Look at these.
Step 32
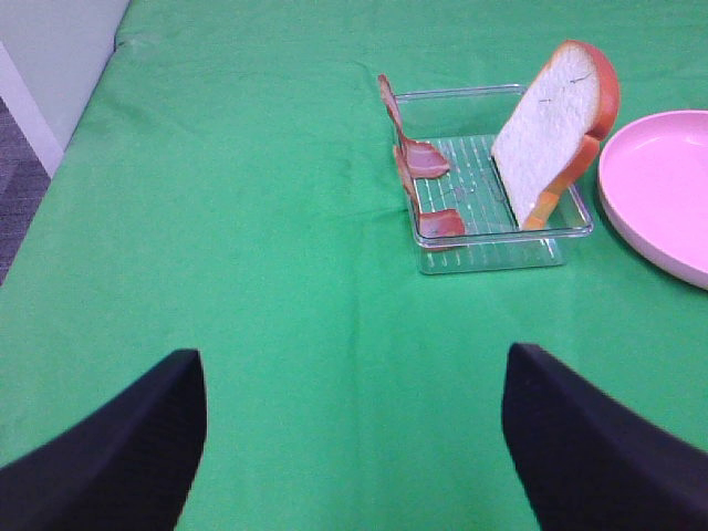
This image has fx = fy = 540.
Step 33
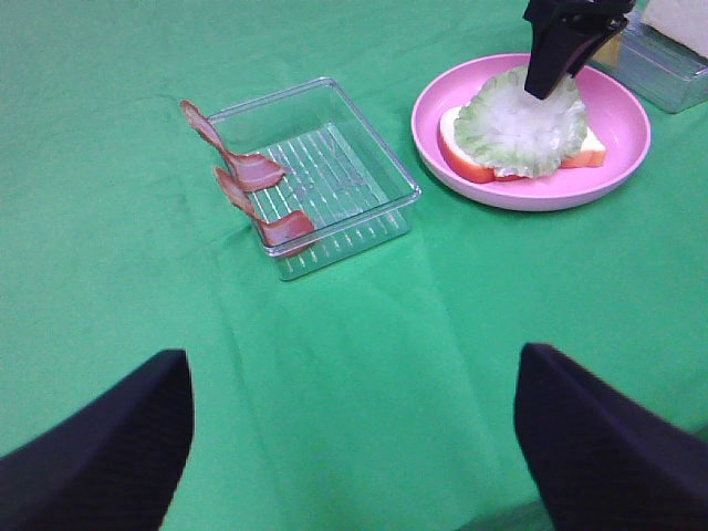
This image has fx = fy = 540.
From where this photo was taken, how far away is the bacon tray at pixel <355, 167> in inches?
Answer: 20.7
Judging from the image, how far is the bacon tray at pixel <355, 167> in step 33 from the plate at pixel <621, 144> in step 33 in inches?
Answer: 9.5
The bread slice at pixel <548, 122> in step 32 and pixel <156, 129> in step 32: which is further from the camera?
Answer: pixel <156, 129> in step 32
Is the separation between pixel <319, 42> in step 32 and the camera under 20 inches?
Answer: no
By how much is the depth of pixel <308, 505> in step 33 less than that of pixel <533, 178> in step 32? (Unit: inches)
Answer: 4.6
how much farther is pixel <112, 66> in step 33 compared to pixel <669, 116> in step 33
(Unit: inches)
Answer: 5.6
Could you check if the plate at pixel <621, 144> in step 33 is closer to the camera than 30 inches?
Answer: yes
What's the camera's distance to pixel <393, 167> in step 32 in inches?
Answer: 20.8
